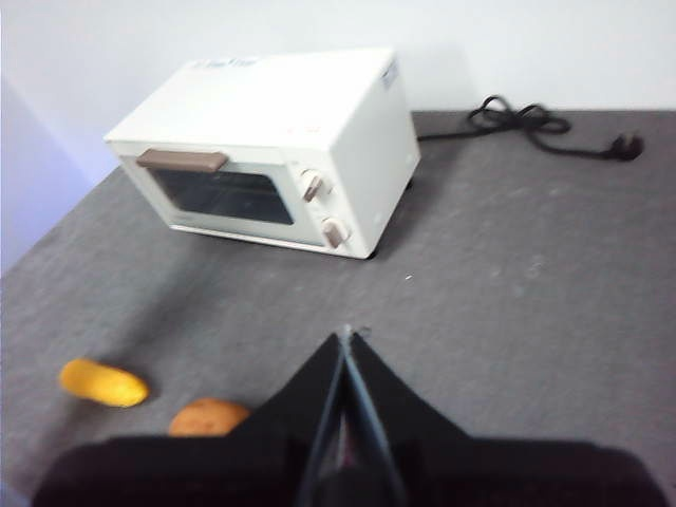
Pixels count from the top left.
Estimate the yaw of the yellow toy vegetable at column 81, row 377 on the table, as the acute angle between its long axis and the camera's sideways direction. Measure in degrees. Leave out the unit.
23

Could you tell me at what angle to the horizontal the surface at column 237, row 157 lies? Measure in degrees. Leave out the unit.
87

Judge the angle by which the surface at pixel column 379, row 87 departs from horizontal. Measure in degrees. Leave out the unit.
88

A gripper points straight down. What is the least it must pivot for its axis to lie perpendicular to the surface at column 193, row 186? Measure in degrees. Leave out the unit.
76

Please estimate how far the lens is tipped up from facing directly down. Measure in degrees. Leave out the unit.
46

